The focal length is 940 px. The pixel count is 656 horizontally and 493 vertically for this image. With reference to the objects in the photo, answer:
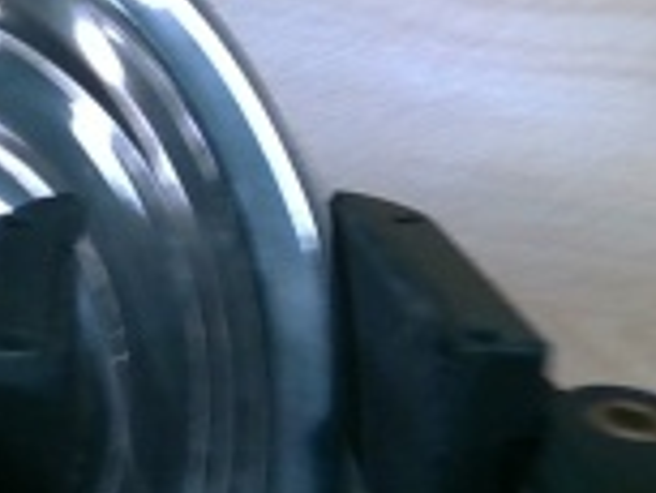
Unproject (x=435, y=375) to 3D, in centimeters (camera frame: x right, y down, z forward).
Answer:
(0.8, 1.0, 7.7)

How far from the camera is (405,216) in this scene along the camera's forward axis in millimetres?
97

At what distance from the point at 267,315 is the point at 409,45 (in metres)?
0.075

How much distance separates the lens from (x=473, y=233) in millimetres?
149

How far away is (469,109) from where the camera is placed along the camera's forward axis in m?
0.151

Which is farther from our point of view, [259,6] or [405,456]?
[259,6]

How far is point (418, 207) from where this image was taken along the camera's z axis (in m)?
0.149

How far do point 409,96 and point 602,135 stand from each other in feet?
0.095

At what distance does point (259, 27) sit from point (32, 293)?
0.083 m

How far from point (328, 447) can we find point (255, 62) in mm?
79

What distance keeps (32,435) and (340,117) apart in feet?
0.293

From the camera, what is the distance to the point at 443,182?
0.490ft

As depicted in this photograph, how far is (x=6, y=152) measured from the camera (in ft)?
0.416

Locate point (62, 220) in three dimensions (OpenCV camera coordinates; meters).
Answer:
(-0.028, -0.003, 0.094)

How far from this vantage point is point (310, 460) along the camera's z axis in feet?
0.290

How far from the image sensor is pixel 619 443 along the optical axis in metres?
0.073

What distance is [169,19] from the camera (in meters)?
0.094

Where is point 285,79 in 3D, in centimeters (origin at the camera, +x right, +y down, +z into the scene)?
(-0.7, -2.7, 15.0)
